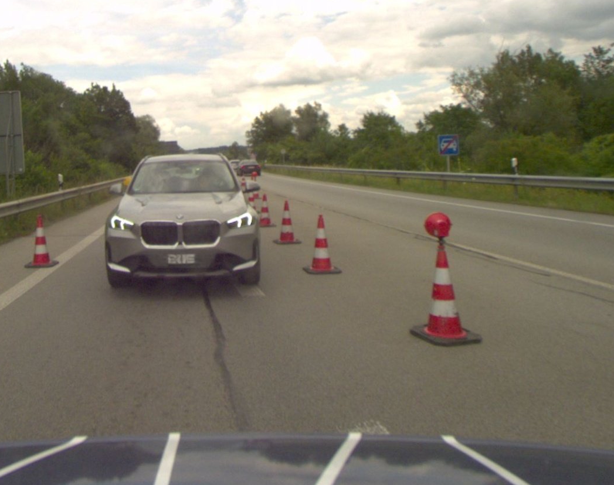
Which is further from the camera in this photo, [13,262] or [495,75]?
[495,75]

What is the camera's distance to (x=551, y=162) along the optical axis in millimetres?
24171

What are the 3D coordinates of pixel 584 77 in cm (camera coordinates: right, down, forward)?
(3003, -1926, 6803)

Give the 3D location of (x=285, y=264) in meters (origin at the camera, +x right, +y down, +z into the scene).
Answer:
(-0.44, 0.33, 8.72)

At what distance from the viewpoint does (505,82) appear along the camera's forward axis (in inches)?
1891

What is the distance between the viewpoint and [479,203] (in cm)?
1812

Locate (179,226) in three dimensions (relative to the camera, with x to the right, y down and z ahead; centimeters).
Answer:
(-138, -15, 555)

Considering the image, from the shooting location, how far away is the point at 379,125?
64.7 m

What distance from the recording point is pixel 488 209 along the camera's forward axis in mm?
16371

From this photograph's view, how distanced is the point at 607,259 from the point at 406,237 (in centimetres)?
321

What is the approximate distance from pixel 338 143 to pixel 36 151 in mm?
52149

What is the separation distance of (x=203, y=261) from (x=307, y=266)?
3097 millimetres

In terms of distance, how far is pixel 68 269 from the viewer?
7866 millimetres

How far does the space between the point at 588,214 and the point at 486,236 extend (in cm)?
424

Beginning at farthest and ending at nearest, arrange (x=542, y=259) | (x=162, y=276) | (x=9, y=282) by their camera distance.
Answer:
1. (x=542, y=259)
2. (x=9, y=282)
3. (x=162, y=276)

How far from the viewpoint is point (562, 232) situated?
1195cm

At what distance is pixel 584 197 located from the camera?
59.1ft

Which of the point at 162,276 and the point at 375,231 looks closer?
the point at 162,276

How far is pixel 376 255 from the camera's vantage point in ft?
31.3

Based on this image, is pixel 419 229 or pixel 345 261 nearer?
pixel 345 261

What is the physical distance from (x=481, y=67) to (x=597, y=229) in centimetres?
3967

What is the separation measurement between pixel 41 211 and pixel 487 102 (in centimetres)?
4525

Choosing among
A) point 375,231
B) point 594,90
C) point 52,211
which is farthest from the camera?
point 594,90
